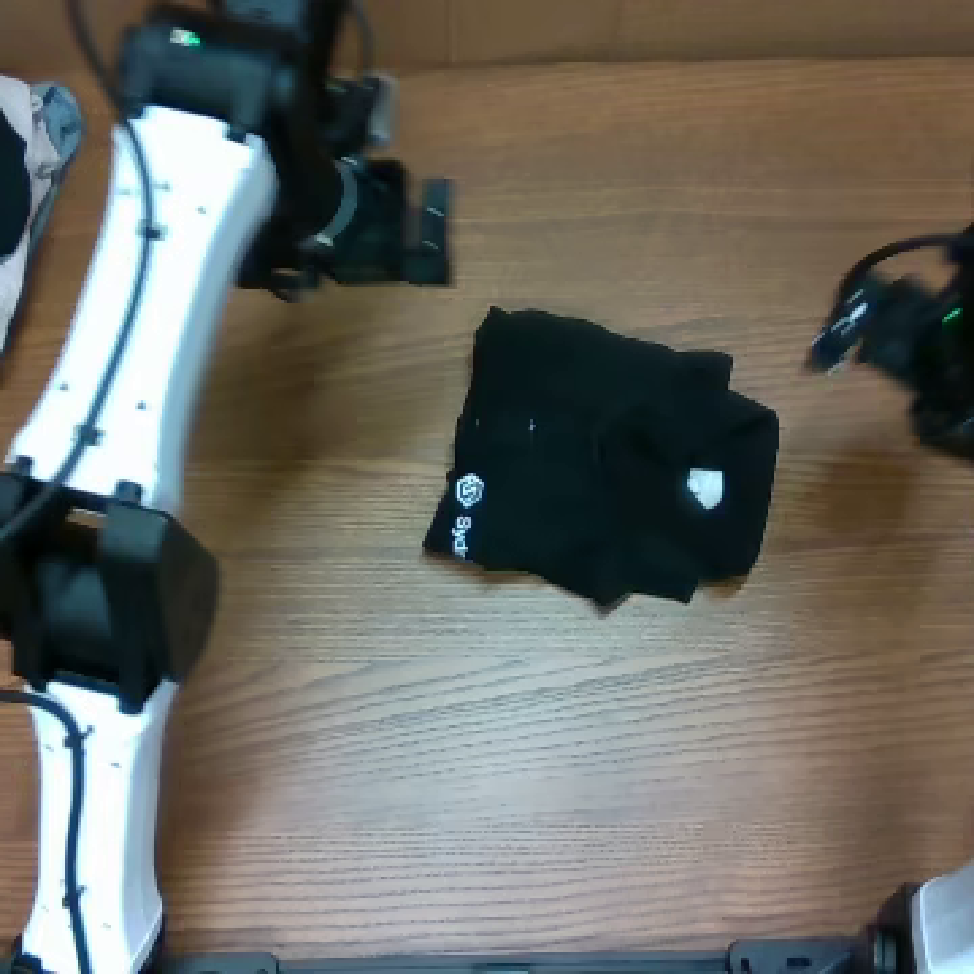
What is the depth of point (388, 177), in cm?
72.0
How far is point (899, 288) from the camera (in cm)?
74.5
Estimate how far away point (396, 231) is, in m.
0.710
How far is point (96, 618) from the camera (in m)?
0.553
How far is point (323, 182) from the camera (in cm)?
67.3
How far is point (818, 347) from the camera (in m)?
0.757
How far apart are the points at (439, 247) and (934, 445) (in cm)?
36.1
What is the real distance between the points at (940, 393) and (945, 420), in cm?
2.2
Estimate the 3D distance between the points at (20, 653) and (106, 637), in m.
0.046
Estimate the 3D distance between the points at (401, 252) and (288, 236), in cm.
6.7
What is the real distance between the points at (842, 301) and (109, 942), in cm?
56.0
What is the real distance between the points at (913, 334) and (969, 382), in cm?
5.3
